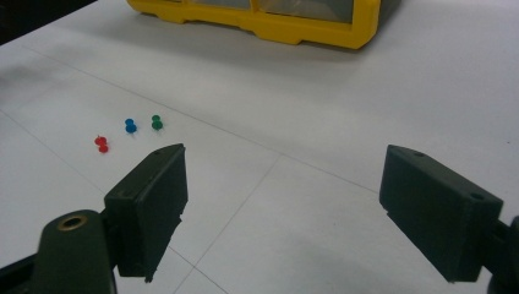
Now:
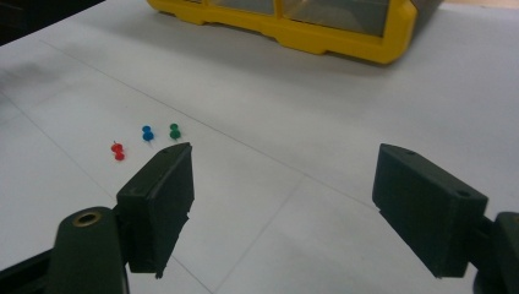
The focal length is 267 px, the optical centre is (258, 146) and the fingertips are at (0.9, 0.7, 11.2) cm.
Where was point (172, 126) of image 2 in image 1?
[154, 117]
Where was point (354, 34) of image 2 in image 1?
[326, 23]
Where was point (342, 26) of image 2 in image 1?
[316, 16]
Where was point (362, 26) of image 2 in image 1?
[336, 14]
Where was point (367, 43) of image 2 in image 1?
[338, 30]
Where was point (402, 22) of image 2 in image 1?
[367, 8]
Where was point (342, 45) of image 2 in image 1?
[315, 34]
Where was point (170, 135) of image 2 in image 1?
[152, 126]
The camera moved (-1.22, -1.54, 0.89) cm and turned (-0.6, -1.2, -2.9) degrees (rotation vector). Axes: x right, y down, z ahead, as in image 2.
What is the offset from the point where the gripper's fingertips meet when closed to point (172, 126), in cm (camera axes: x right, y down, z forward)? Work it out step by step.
Same point in image 1: (154, 117)
Lens distortion: small
Corrected for the turn = (154, 117) rotated by (0.6, 1.2, 2.9) degrees = (162, 109)
Disparity in y = 109 - 126 = -17 px
Pixels from centre = 109 - 146 = -37 px
Depth = (focal length * move down - pixels from centre * move ahead) / disparity = (267 * (-1.54) - (-37) * 0.89) / (-17) = (-411.18 - (-32.93)) / (-17) = -378.25 / (-17) = 22.2 cm
Right of the camera = (x - centre x) * depth / focal length = (172 - 258) * 22.2 / 267 = -7.2 cm
Down from the camera = (y - centre y) * depth / focal length = (126 - 146) * 22.2 / 267 = -1.7 cm
From the fingertips = (right, down, depth) - fingertips = (-7.2, -1.7, 22.2) - (0.9, 0.7, 11.2) = (-8.1, -2.4, 11.0) cm
Between the fingers? no
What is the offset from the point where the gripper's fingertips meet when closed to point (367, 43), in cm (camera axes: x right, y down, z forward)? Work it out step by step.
Same point in image 1: (338, 30)
Lens distortion: small
Corrected for the turn = (338, 30) rotated by (0.6, 1.2, 2.9) degrees = (350, 30)
Disparity in x = 350 - 367 = -17 px
Pixels from centre = 350 - 258 = 92 px
Depth = (focal length * move right - pixels from centre * move ahead) / disparity = (267 * (-1.22) - 92 * 0.89) / (-17) = (-325.74 - 81.88) / (-17) = -407.62 / (-17) = 24.0 cm
Right of the camera = (x - centre x) * depth / focal length = (367 - 258) * 24.0 / 267 = 9.8 cm
Down from the camera = (y - centre y) * depth / focal length = (43 - 146) * 24.0 / 267 = -9.3 cm
From the fingertips = (right, down, depth) - fingertips = (9.8, -9.3, 24.0) - (0.9, 0.7, 11.2) = (8.9, -10.0, 12.8) cm
Between the fingers? no
